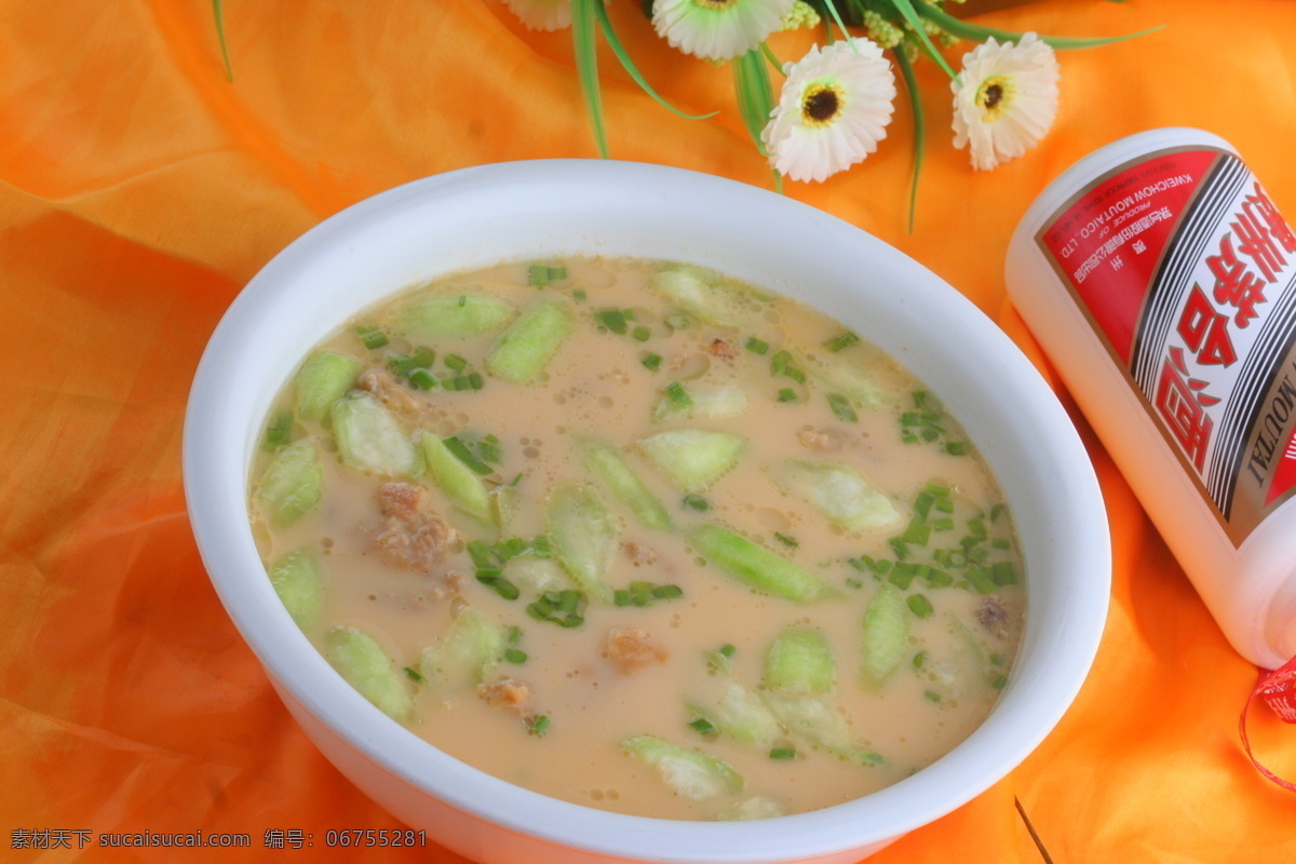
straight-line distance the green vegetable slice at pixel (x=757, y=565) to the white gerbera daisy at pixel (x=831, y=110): 0.202m
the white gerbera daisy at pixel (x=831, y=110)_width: 0.053m
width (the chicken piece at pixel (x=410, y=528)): 0.026m
